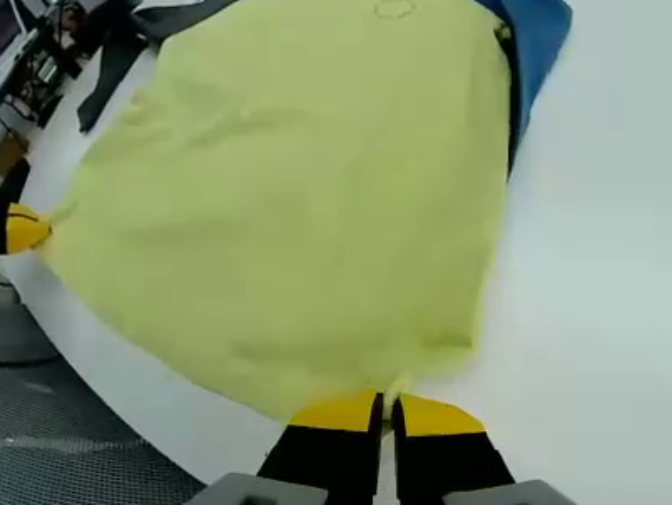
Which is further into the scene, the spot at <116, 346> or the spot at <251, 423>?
Between the spot at <116, 346> and the spot at <251, 423>, the one lying at greater depth is the spot at <116, 346>.
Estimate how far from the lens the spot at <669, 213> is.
Relative to the camera, the spot at <669, 213> sits at a depth of 121 mm.
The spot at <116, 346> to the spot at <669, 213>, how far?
In the real scene, the spot at <116, 346> and the spot at <669, 213> are separated by 340 mm, point to point.
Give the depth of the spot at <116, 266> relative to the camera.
The distance from the camera to the spot at <116, 266> is 216 mm.
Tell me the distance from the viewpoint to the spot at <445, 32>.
In this image, the depth of the spot at <445, 32> is roughly 198 mm.
